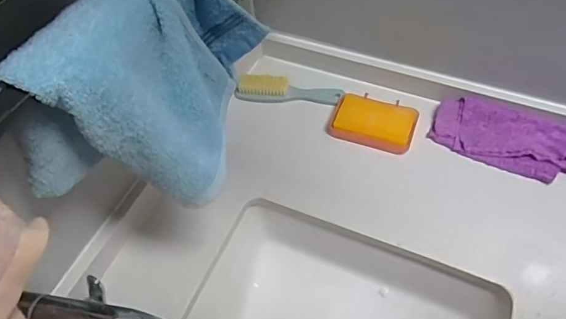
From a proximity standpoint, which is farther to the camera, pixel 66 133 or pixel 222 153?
pixel 222 153

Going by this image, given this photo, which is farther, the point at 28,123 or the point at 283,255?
the point at 283,255

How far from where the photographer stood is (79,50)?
0.994 feet

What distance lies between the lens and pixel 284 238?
66.1 cm

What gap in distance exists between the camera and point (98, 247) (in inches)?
21.92

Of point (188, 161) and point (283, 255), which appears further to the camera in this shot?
point (283, 255)

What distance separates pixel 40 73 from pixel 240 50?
186 mm

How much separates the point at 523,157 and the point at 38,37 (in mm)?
566

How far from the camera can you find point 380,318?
64.2 cm

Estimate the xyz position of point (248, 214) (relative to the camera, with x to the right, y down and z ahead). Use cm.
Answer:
(-4.7, 7.4, 65.4)

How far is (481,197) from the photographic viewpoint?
61.3cm

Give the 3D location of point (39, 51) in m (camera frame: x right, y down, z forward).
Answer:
(-0.150, -0.067, 0.296)

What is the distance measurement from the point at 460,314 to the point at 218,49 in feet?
1.43

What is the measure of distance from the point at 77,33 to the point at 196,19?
5.04 inches

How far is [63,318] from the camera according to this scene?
1.021 feet

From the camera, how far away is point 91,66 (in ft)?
1.01

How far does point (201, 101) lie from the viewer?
0.40m

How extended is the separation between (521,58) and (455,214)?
0.23 m

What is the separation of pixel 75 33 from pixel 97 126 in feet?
0.21

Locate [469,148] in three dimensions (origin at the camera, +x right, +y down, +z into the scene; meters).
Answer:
(0.251, -0.016, 0.638)

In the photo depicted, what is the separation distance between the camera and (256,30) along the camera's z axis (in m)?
0.41

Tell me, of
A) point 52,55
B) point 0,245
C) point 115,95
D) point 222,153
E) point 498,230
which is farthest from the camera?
point 498,230

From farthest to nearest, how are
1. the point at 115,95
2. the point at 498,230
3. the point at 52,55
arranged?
the point at 498,230
the point at 115,95
the point at 52,55
